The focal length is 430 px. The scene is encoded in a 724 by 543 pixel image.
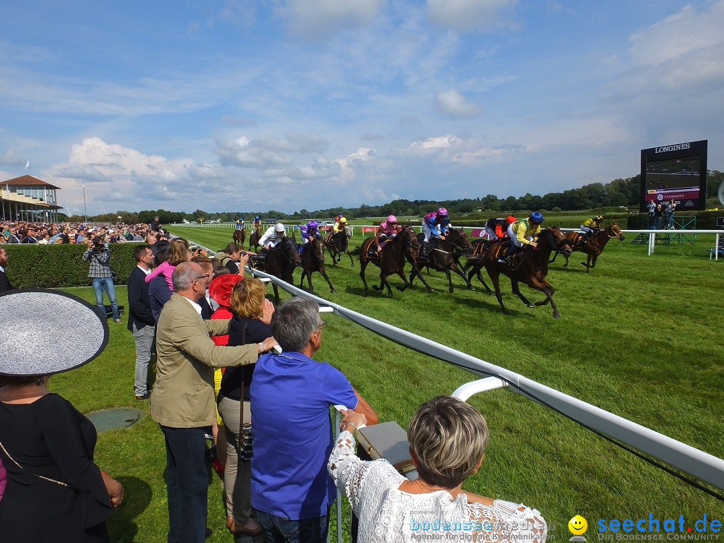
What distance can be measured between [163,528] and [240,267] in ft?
11.2

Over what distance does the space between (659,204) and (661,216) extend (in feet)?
1.86

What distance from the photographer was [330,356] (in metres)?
6.42

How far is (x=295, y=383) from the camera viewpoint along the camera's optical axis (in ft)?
5.86

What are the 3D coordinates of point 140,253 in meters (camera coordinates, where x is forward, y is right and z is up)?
(5.40, -2.79, 0.22)

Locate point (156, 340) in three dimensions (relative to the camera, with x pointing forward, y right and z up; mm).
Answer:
(2539, -1218, -407)

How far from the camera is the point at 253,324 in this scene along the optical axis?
275cm

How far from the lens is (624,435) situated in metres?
1.21

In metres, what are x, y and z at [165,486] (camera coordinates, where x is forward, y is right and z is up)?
(3.61, -1.65, -1.81)

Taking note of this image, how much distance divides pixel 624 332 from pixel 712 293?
342 centimetres

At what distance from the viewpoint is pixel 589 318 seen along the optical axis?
772 cm

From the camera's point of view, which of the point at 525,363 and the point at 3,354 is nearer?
the point at 3,354

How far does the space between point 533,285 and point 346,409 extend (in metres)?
7.30

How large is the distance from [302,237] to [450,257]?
513cm

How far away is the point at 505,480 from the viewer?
325cm

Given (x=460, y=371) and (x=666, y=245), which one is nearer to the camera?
(x=460, y=371)

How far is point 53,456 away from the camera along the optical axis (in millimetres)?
1585

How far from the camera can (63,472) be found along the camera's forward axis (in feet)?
5.27

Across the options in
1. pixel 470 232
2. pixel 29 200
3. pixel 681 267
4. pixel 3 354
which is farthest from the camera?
pixel 29 200

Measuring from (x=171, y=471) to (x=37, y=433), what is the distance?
1.25 metres

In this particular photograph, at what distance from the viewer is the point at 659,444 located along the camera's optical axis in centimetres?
113

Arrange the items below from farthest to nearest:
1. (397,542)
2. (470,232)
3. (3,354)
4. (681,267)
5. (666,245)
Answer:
(470,232) → (666,245) → (681,267) → (3,354) → (397,542)

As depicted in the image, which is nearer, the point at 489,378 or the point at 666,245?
the point at 489,378
